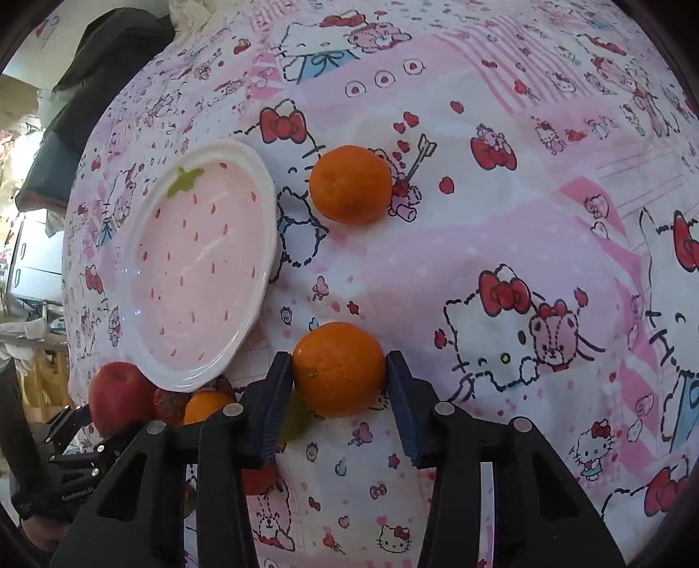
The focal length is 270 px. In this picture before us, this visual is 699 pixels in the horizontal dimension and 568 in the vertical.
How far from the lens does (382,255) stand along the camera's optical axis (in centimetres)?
13.1

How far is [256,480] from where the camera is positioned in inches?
4.61

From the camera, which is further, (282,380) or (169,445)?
(282,380)

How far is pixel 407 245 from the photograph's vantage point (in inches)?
5.03

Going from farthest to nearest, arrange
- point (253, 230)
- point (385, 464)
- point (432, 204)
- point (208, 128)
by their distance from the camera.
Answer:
point (208, 128) > point (253, 230) > point (432, 204) > point (385, 464)

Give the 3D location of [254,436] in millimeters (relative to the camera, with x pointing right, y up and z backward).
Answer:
(-24, -41, -66)

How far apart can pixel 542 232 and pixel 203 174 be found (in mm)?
247

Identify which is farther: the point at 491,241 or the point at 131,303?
the point at 131,303

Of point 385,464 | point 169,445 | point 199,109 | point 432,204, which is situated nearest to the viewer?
point 169,445

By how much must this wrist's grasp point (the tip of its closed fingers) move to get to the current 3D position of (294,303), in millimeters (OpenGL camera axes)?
(-26, 29, -21)

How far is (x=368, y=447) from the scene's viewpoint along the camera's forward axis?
11.4cm

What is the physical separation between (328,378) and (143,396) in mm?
175

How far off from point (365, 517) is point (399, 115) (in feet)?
0.724

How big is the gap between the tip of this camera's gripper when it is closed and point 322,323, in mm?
24

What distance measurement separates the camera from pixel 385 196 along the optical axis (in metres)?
0.128

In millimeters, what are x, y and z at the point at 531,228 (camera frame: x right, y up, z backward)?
(89, 29, -99)

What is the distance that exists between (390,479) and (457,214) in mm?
134

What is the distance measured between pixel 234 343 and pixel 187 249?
116mm

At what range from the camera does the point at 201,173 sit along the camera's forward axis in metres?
0.198

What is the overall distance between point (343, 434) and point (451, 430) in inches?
2.90

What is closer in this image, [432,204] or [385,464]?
[385,464]

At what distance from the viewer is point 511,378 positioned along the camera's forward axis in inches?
3.58

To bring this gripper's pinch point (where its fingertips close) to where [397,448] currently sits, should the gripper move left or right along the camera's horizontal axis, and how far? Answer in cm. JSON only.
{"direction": "right", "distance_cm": 2.7}

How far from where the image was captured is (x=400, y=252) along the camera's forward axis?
127 mm

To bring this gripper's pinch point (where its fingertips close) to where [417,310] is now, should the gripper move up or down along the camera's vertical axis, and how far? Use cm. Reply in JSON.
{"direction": "up", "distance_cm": 2.7}

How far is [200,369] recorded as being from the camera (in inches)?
6.24

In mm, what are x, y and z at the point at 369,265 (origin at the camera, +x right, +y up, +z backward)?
(15, 12, -132)
